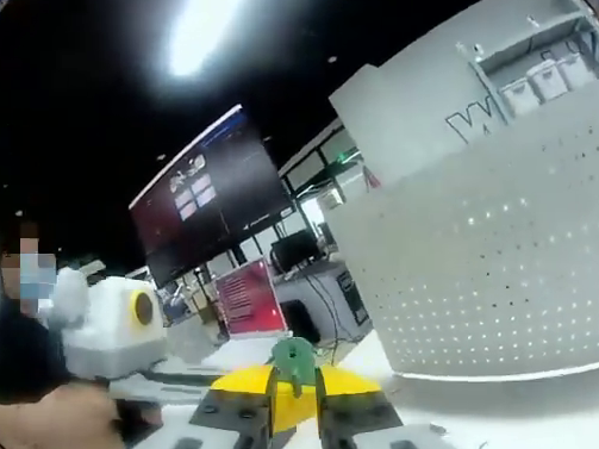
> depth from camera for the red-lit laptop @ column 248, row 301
Maybe 78.5 cm.
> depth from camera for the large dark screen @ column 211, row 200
Maybe 69.3 cm.
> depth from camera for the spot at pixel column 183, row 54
Maybe 150.4 cm.
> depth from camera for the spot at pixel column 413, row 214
Maybe 32.5 cm.
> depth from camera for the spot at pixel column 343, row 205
Maybe 41.6 cm.
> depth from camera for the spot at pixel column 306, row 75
Maybe 246.8 cm.
